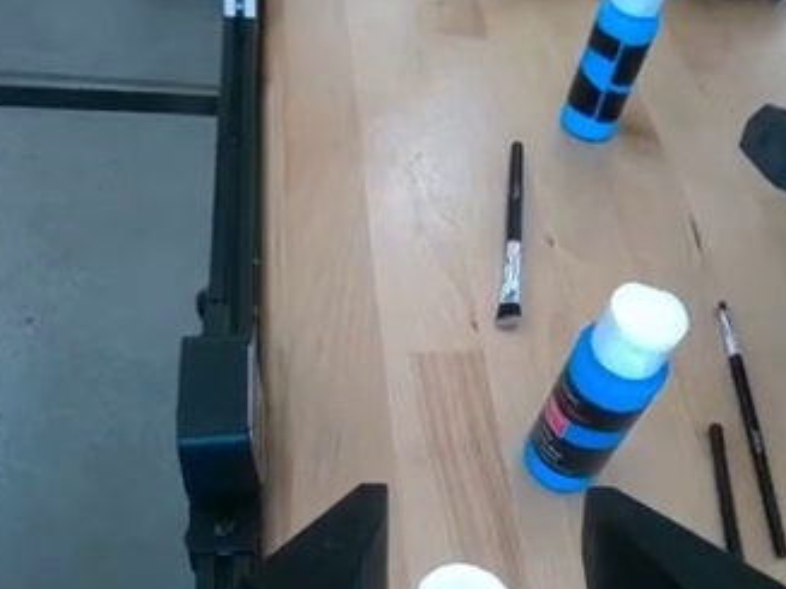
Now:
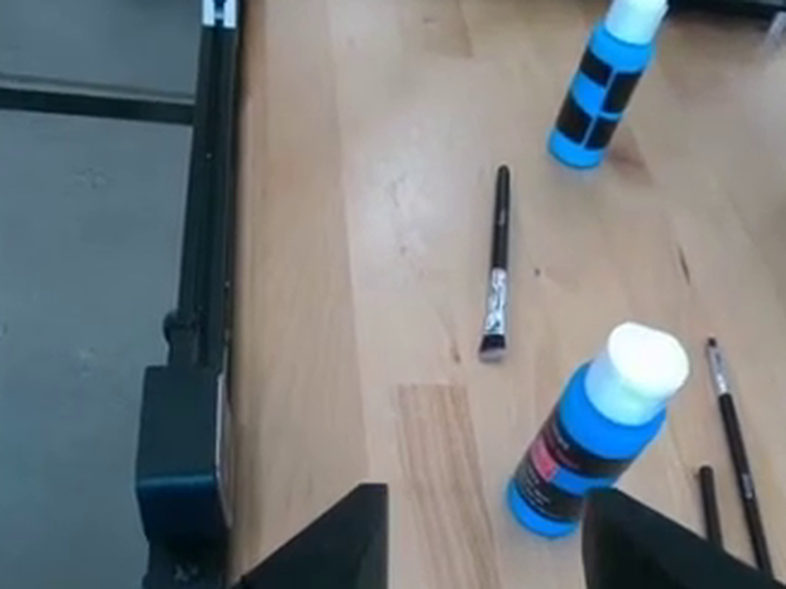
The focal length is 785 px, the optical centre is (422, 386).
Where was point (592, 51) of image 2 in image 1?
[600, 27]
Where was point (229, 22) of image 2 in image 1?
[249, 12]
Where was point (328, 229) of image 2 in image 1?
[348, 208]
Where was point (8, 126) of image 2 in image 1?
[37, 123]
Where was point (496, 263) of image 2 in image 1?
[511, 235]
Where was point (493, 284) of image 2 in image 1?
[509, 255]
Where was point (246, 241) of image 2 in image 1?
[271, 222]
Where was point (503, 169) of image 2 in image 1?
[516, 145]
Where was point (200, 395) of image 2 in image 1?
[232, 360]
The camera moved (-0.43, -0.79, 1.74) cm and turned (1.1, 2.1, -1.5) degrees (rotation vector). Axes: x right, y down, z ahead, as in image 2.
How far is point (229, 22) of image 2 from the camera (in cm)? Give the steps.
Same point in image 1: (249, 12)
Lens distortion: small
With the camera's turn undone = (249, 12) rotated by (-1.1, -2.1, 1.5) degrees = (230, 22)
Shift in x = 230 - 229 = 1 px, too small to triangulate
Estimated depth ≈ 46.6 cm
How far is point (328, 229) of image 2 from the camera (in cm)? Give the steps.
Same point in image 1: (348, 208)
Lens distortion: small
With the camera's turn undone = (348, 208) rotated by (-1.1, -2.1, 1.5) degrees = (324, 221)
Shift in y = 221 - 229 = -8 px, too small to triangulate
Estimated depth ≈ 38.9 cm
